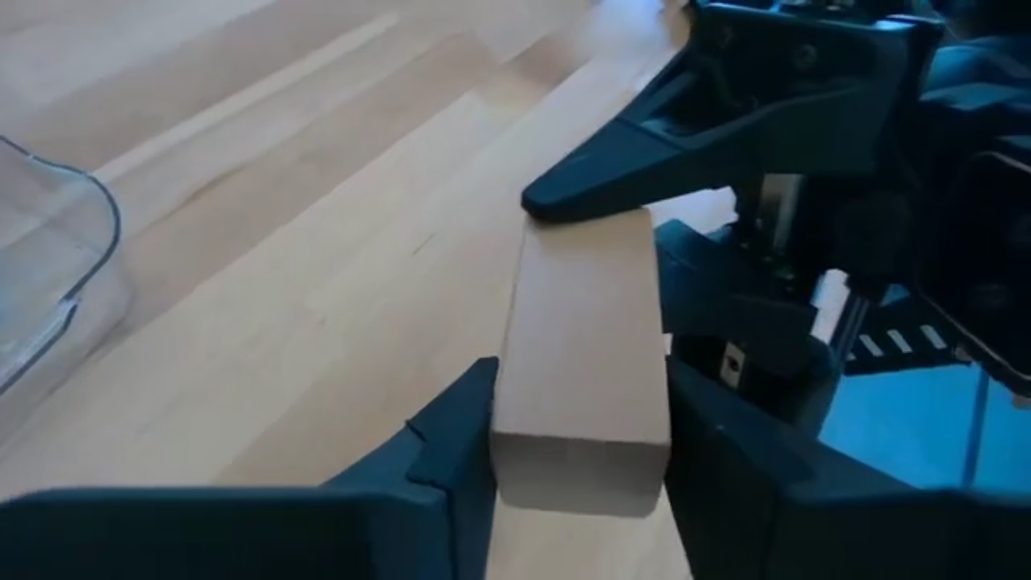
How much is the width of the wood block at column 582, row 403? Answer in a sentence.
Edge to edge, the wood block at column 582, row 403 spans 1.1 inches.
What's the camera's distance to the wood block at column 582, row 403? Answer in a sentence.
From the lens, the wood block at column 582, row 403 is about 3.3 inches away.
Longest visible extent of the wood block at column 582, row 403? Answer in a sentence.
The physical length of the wood block at column 582, row 403 comes to roughly 2.3 inches.
